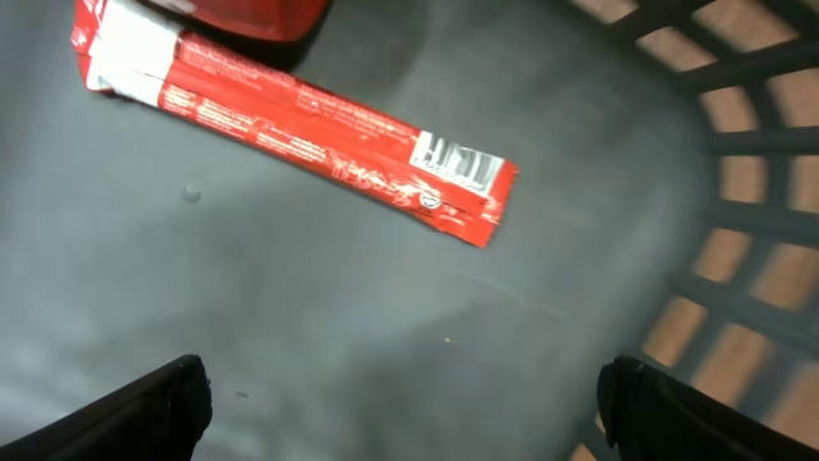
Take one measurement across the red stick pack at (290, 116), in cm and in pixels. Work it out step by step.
Actual span ≈ 15.3 cm
Edges: (74, 29), (504, 203)
Span in the image = √((504 − 74)² + (203 − 29)²) = 464 px
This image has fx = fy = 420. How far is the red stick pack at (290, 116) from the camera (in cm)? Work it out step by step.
Distance = focal length × actual span / span in the image = 420 × 15.3 / 464 = 13.8 cm
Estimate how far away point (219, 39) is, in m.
0.134
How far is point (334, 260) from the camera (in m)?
0.159
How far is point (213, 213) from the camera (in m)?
0.152
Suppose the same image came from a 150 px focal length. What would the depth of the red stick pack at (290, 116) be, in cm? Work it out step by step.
Distance = focal length × actual span / span in the image = 150 × 15.3 / 464 = 4.9 cm
